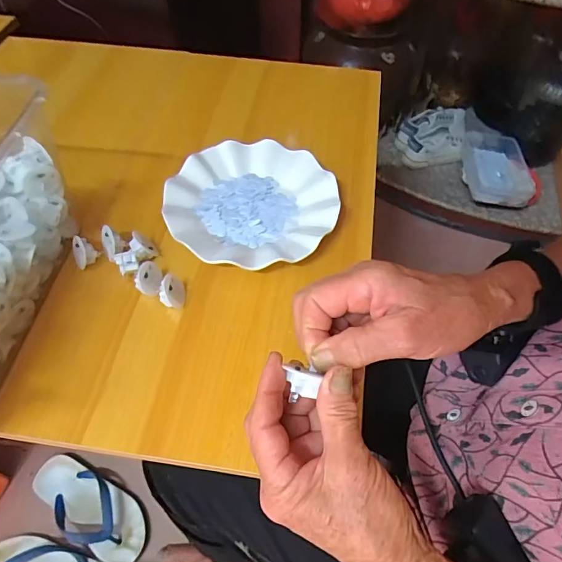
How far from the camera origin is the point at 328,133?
807 mm

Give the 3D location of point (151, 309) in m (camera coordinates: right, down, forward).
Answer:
(-0.123, 0.027, 0.417)

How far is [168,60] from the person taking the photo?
729 millimetres

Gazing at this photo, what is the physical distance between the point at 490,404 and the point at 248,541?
235 millimetres

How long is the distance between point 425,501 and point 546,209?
1030 millimetres

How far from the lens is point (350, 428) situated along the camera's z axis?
0.25 metres

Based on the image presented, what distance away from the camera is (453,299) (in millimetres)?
258

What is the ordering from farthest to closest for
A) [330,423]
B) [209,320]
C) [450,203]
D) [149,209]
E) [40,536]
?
[450,203] → [40,536] → [149,209] → [209,320] → [330,423]

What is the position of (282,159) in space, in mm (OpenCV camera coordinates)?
(2, -144, 528)

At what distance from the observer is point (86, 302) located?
0.43 m

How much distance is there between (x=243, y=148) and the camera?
0.54 metres

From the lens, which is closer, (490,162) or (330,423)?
(330,423)

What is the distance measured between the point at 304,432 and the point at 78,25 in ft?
2.75

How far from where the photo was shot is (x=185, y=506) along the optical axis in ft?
1.27

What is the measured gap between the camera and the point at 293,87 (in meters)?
0.74

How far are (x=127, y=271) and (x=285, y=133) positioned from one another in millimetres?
501

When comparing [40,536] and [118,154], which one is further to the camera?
[40,536]

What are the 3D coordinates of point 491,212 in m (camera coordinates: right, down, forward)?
(0.545, -0.176, 1.125)

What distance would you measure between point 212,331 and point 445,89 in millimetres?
1262

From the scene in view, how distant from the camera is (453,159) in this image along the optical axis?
1.22m

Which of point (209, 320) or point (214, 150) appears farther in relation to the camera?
point (214, 150)

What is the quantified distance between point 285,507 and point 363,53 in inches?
45.89

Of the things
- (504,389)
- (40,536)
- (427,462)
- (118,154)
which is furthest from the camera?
(40,536)
